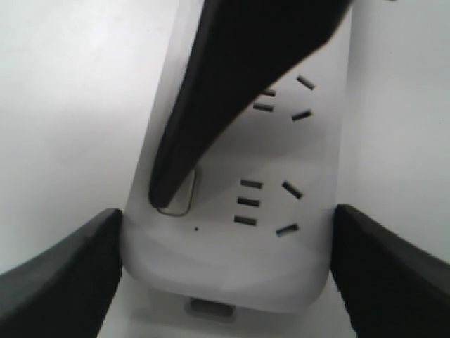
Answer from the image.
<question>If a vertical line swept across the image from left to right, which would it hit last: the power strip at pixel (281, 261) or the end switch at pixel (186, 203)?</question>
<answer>the power strip</answer>
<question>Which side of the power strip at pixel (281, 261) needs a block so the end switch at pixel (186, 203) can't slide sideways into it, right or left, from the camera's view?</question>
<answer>left</answer>
